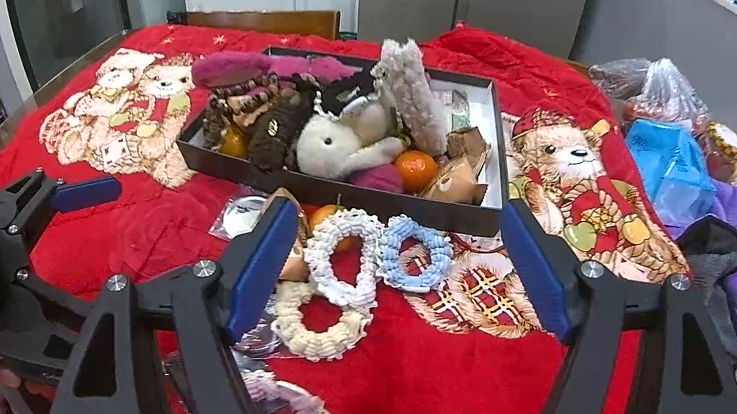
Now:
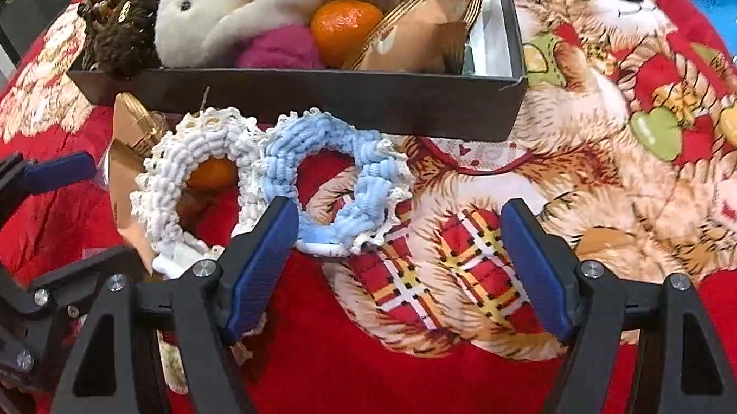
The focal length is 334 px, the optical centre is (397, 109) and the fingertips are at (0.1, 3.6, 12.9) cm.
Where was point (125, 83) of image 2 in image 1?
[265, 175]
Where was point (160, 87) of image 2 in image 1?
[294, 183]
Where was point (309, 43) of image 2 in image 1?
[399, 177]
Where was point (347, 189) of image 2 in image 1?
[416, 256]
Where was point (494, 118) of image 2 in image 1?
[489, 226]
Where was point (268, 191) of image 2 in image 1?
[388, 254]
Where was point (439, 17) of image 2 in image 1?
[471, 175]
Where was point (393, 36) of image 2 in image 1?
[450, 183]
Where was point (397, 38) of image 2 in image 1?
[452, 185]
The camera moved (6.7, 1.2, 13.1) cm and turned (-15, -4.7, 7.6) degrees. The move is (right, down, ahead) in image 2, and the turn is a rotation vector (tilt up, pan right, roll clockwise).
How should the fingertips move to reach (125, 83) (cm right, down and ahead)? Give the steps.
In image 1: (265, 175)
Lens distortion: too large to triangulate
Depth ~ 15.3 cm
Right of the camera ~ -16.7 cm
Down from the camera ~ -1.6 cm
From the fingertips = (right, down, depth) - fingertips = (-16.7, -1.6, 15.3) - (0.1, 3.6, 12.9) = (-16.8, -5.2, 2.4) cm
Between the fingers? no
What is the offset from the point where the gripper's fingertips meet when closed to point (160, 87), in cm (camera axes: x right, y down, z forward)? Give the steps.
In image 1: (294, 183)
Lens distortion: too large to triangulate
Depth ~ 14.8 cm
Right of the camera ~ -12.9 cm
Down from the camera ~ -1.2 cm
From the fingertips = (right, down, depth) - fingertips = (-12.9, -1.2, 14.8) - (0.1, 3.6, 12.9) = (-13.0, -4.8, 1.9) cm
Between the fingers? no
